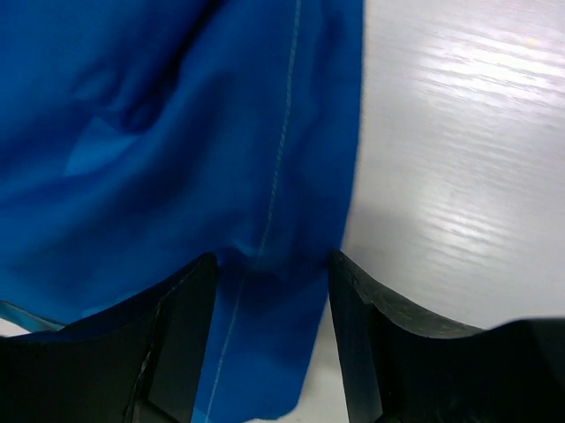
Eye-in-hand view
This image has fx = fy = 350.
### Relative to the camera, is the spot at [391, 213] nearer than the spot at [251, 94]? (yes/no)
No

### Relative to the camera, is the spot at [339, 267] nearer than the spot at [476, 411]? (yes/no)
No

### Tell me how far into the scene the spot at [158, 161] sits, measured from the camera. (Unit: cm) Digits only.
12.5

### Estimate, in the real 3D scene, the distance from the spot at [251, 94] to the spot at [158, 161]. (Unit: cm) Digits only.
4.1

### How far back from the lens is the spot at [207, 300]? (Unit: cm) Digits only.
13.3

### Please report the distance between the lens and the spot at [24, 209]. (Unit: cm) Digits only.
13.9

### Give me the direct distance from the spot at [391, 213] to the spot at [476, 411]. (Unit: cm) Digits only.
10.3

